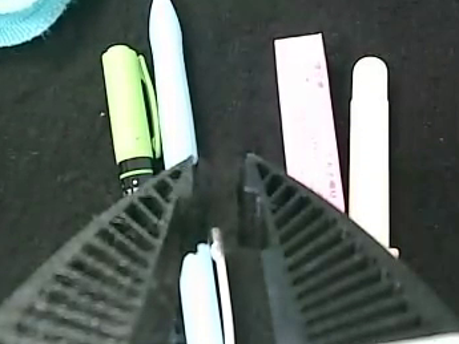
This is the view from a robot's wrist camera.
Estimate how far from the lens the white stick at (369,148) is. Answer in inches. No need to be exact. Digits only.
8

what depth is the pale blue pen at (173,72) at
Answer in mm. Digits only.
204

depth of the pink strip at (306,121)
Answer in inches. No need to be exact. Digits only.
8

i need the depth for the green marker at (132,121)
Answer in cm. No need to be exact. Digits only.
20

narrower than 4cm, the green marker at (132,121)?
yes

